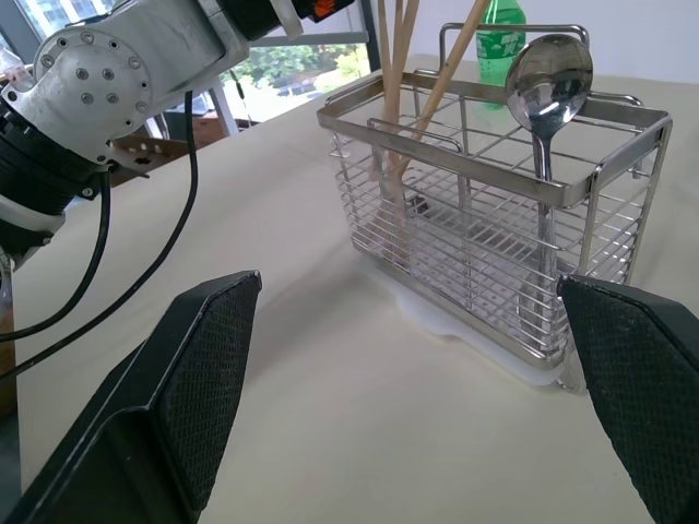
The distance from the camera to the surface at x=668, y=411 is 65 mm.
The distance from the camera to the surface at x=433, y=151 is 233 mm.
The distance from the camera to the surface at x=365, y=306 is 345 mm.
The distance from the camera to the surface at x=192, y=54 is 224 mm.
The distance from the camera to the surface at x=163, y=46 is 218 mm.
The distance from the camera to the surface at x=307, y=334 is 334 mm.
